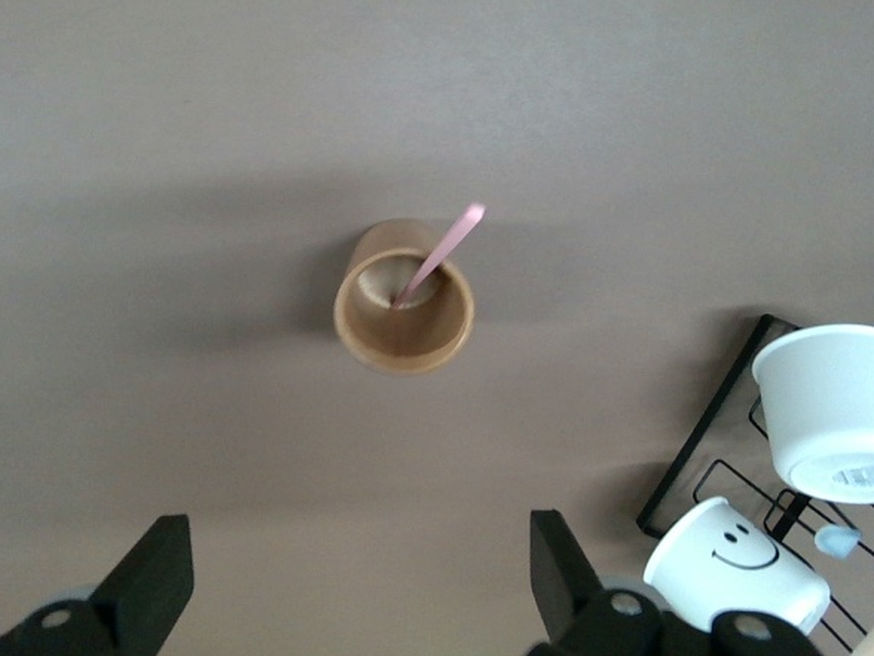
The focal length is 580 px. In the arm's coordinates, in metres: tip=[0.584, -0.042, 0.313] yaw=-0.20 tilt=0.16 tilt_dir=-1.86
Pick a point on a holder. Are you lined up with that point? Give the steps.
Holder: at (705, 421)
Going straight down, the gripper lands at: (390, 276)
Gap right in the image ≈ 0.277 m
Gap up in the image ≈ -0.134 m
Image right, in the arm's axes = (cos(yaw), sin(yaw)) = (cos(-0.20), sin(-0.20)) = (0.980, -0.199)
Image up, in the arm's axes = (-sin(yaw), cos(yaw)) = (0.199, 0.980)
Move = gap right * image right + gap up * image up = 0.277 * (0.980, -0.199) + (-0.134) * (0.199, 0.980) = (0.245, -0.186) m
Goal = tip + move = (0.584, -0.042) + (0.245, -0.186) = (0.829, -0.228) m
Length of the move = sqrt(0.245^2 + (-0.186)^2) = 0.308 m
Lined up (within 0.02 m)? 0.308 >= 0.02, so no
